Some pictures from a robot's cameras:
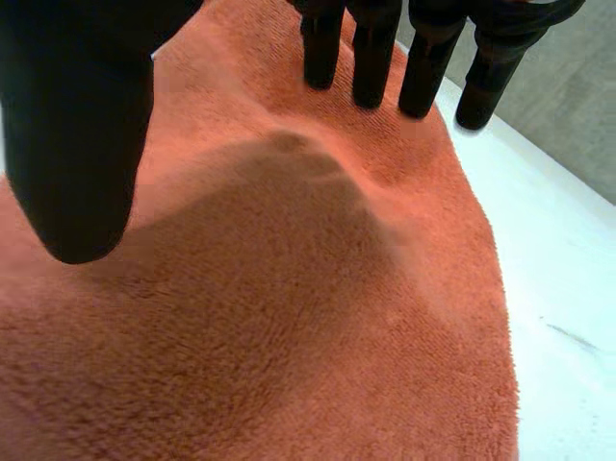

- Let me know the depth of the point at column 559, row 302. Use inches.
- The distance from the camera to the point at column 559, row 302 is 11.0 inches.
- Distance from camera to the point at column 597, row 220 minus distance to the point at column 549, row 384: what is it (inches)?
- Measured from the camera, the point at column 597, row 220 sits behind the point at column 549, row 384 by 11.4 inches.
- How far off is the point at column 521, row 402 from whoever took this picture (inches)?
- The point at column 521, row 402 lies at roughly 7.4 inches from the camera.
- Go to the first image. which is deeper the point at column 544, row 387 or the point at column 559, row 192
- Between the point at column 544, row 387 and the point at column 559, row 192, the more distant from the lens is the point at column 559, row 192.
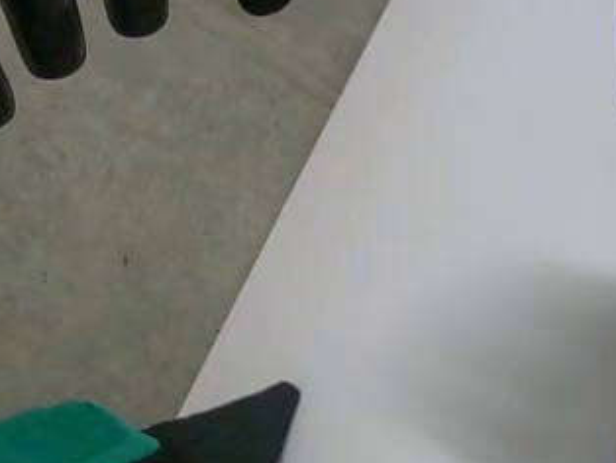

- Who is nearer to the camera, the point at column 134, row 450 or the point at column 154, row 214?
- Between the point at column 134, row 450 and the point at column 154, row 214, the one closer to the camera is the point at column 134, row 450.
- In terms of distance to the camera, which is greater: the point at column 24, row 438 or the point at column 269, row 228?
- Depth comparison of the point at column 24, row 438 and the point at column 269, row 228: the farther is the point at column 269, row 228.
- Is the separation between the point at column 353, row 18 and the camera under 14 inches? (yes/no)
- No.
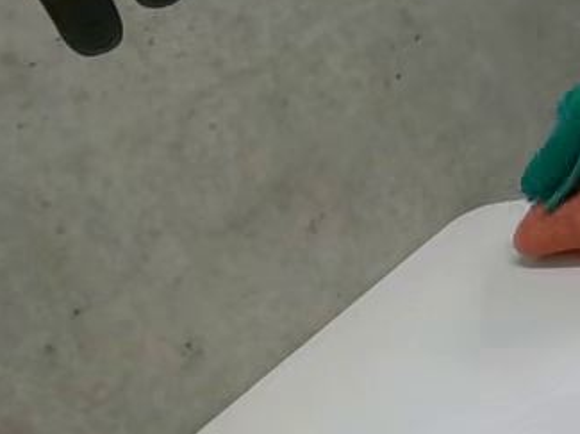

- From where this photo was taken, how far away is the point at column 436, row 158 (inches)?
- The point at column 436, row 158 has a depth from the camera of 37.6 inches.
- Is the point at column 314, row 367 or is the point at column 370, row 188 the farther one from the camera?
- Comparing the point at column 370, row 188 and the point at column 314, row 367, the more distant object is the point at column 370, row 188.
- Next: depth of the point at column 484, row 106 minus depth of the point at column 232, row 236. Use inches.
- Depth-wise, the point at column 484, row 106 exceeds the point at column 232, row 236 by 9.6 inches.
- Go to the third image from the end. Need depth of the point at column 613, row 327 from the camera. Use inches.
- Seen from the camera, the point at column 613, row 327 lies at a depth of 11.5 inches.
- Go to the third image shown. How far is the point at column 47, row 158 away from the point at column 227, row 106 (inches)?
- The point at column 47, row 158 and the point at column 227, row 106 are 8.0 inches apart.
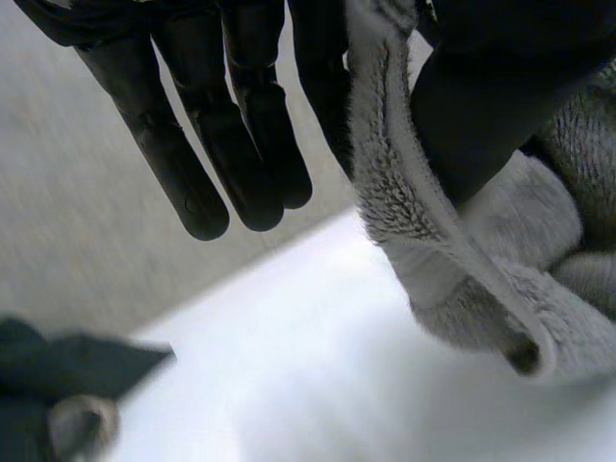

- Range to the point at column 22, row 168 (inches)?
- The camera is separated from the point at column 22, row 168 by 23.4 inches.
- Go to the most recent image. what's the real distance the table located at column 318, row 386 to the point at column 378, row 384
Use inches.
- The direct distance between the table located at column 318, row 386 and the point at column 378, row 384 works out to 2.1 inches.
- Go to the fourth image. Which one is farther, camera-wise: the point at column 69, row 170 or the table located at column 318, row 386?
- When the point at column 69, row 170 and the table located at column 318, row 386 are compared by camera distance, the farther is the point at column 69, row 170.
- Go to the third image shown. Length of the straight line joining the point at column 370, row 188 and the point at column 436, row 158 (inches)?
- The Euclidean distance from the point at column 370, row 188 to the point at column 436, row 158 measures 5.1 inches.
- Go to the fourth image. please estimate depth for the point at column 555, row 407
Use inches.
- The point at column 555, row 407 has a depth from the camera of 8.2 inches.
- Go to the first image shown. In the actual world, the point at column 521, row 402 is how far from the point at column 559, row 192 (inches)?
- The point at column 559, row 192 lies at a distance from the point at column 521, row 402 of about 16.6 inches.
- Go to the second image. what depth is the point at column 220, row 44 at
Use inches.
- The depth at the point at column 220, row 44 is 25.4 inches.
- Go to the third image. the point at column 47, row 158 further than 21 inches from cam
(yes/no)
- Yes.
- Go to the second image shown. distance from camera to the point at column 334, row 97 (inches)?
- The distance from the camera to the point at column 334, row 97 is 26.9 inches.
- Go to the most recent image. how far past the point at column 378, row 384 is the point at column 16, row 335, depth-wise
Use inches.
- Subtracting the depth of the point at column 378, row 384 from that of the point at column 16, row 335 gives 10.9 inches.
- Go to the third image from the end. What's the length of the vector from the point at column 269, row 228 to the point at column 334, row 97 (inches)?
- Taking depth into account, the point at column 269, row 228 and the point at column 334, row 97 are 5.0 inches apart.
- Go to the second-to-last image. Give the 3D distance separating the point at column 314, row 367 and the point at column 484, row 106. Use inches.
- The Euclidean distance from the point at column 314, row 367 to the point at column 484, row 106 measures 20.1 inches.
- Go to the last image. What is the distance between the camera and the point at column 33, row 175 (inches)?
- The distance between the lens and the point at column 33, row 175 is 23.6 inches.
